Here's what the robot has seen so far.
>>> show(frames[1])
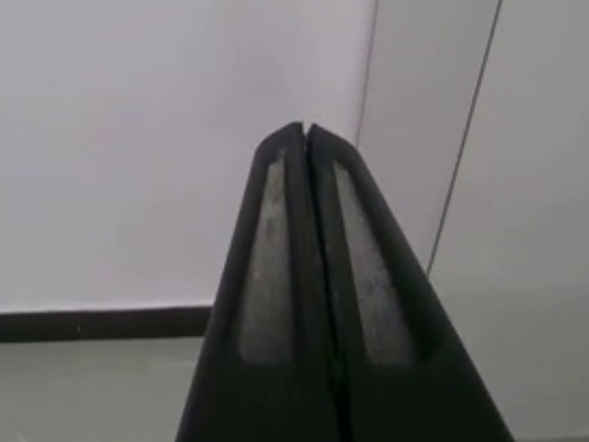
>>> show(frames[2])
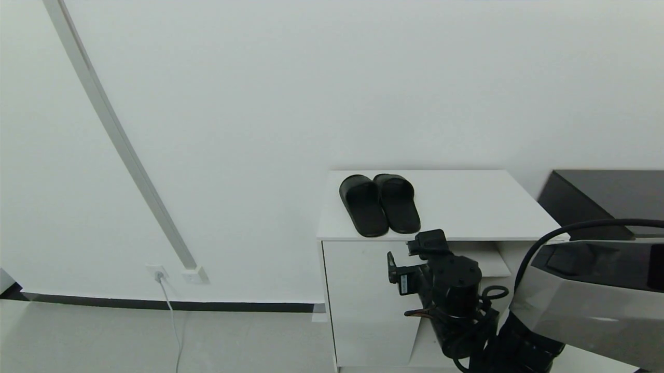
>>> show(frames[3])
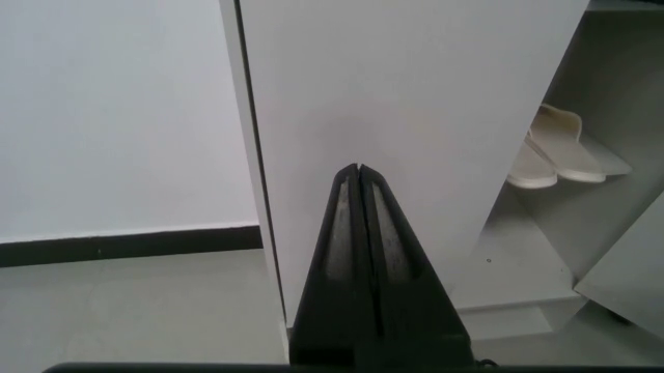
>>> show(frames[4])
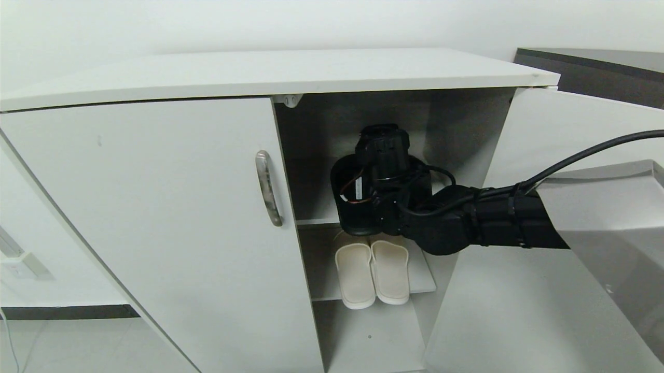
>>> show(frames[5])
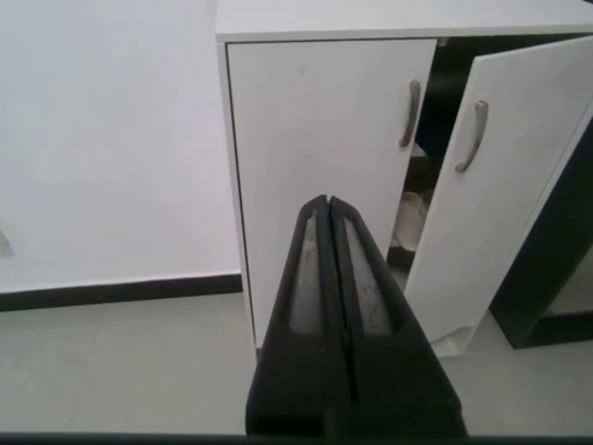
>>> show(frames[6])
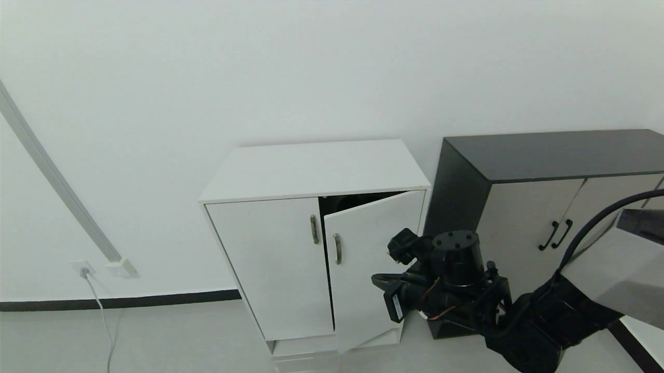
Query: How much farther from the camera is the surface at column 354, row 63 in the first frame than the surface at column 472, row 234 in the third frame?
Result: 362 millimeters
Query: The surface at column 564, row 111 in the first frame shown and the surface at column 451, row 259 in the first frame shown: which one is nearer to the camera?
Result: The surface at column 564, row 111 in the first frame shown
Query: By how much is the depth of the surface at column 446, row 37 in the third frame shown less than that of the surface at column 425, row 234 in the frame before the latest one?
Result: 389 millimeters
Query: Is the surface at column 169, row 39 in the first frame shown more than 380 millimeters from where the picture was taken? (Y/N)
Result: Y
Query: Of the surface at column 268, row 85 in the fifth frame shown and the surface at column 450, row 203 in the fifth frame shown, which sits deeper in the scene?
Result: The surface at column 450, row 203 in the fifth frame shown
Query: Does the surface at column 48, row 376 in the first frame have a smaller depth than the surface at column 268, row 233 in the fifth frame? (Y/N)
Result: N
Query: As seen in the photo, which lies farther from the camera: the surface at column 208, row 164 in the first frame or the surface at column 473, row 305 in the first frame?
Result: The surface at column 208, row 164 in the first frame
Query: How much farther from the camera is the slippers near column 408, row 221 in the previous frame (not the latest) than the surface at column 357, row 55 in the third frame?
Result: 504 millimeters
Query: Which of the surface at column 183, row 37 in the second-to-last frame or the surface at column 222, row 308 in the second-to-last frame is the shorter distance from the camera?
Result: The surface at column 183, row 37 in the second-to-last frame
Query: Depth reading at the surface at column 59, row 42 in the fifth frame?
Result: About 577 millimeters
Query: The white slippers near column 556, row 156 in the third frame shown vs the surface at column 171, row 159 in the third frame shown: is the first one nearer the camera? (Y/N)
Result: Y
